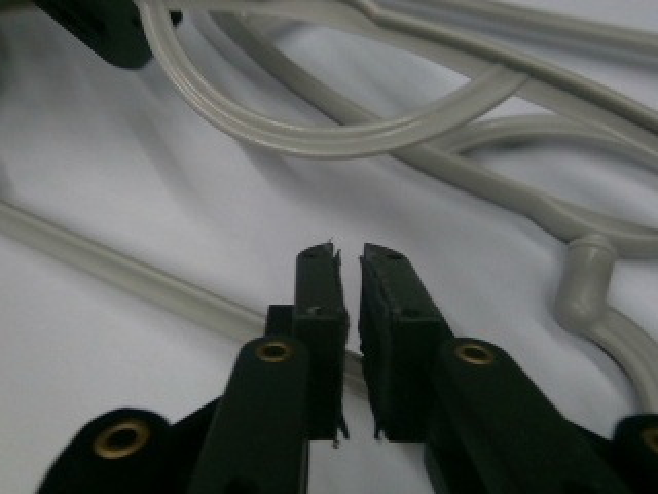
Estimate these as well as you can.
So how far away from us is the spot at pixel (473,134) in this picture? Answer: About 17 cm from the camera.
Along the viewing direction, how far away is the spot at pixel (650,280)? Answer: 14 cm.
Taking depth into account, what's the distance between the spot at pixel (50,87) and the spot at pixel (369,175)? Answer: Around 15 cm.
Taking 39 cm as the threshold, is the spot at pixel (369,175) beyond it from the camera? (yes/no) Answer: No.
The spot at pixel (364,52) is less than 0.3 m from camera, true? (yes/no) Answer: Yes.
